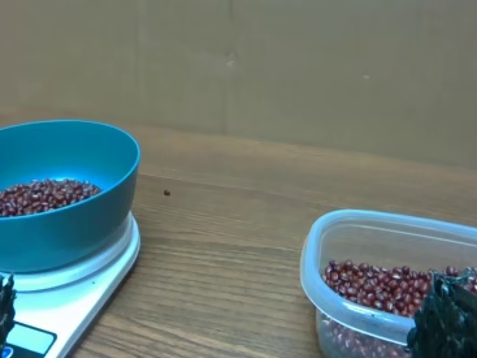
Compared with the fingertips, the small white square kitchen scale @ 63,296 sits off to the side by 11.7 centimetres left.
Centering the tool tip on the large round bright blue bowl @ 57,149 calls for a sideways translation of 16.1 centimetres left.
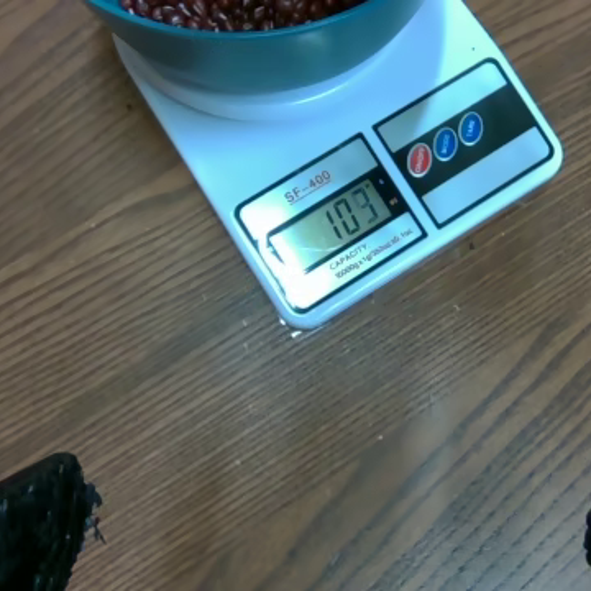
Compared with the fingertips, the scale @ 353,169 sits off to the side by 0.2 centimetres right.
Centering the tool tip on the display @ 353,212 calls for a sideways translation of 0.2 centimetres right.
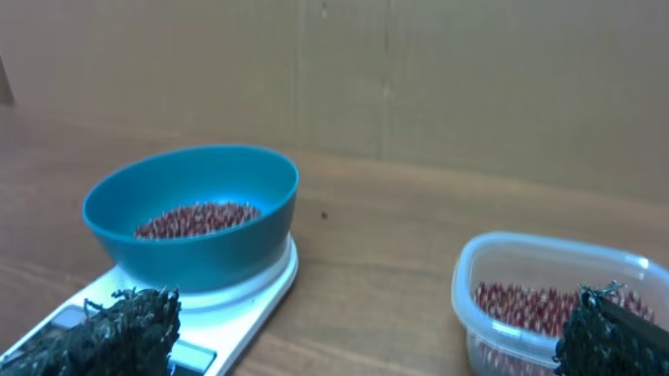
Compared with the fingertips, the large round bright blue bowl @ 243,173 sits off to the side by 13.8 centimetres left.
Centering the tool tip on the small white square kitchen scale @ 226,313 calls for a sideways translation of 11.8 centimetres left.
